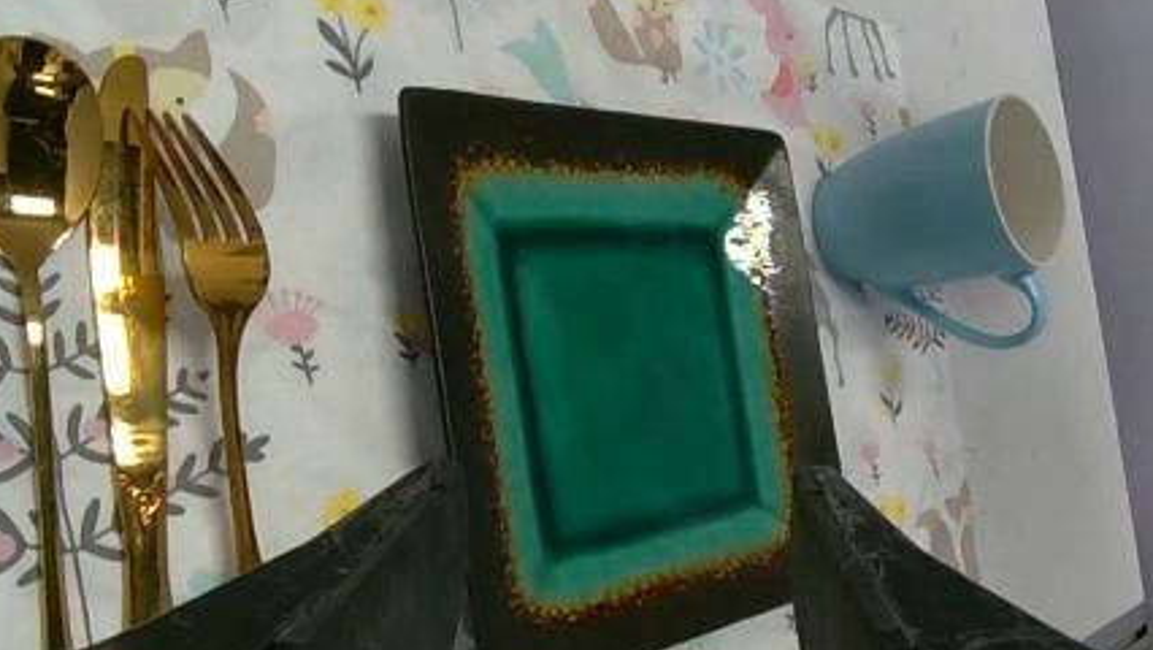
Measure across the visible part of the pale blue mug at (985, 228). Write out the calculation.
Real size ≈ 11.6 cm
Endpoints: (839, 277), (1065, 202)
Apparent size = √((1065 - 839)² + (277 - 202)²) = 238 px
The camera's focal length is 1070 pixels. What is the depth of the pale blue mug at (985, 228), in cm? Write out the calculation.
Depth = focal length × real size / apparent size = 1070 × 11.6 / 238 = 52.2 cm
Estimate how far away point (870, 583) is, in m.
0.098
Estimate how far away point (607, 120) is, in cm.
41.4
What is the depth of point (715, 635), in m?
0.451
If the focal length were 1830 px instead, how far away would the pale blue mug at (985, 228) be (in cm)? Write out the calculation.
Depth = focal length × real size / apparent size = 1830 × 11.6 / 238 = 89.2 cm
